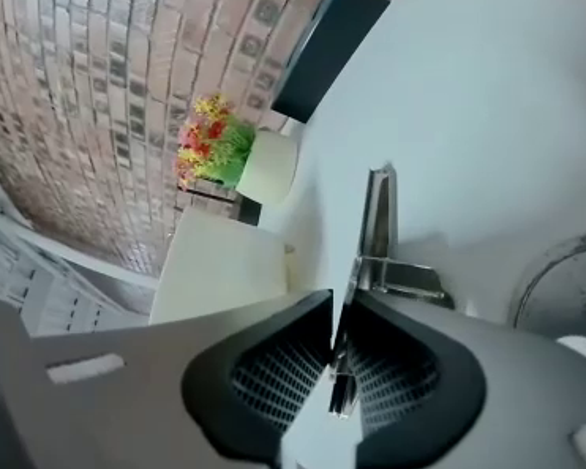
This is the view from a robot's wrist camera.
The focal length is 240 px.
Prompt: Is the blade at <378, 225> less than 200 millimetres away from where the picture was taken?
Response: yes

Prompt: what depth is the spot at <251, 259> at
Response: 255 millimetres

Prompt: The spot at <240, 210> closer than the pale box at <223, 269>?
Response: no

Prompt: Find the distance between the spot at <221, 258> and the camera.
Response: 237 millimetres

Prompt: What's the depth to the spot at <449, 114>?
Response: 104 millimetres

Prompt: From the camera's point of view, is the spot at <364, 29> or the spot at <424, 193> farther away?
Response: the spot at <364, 29>

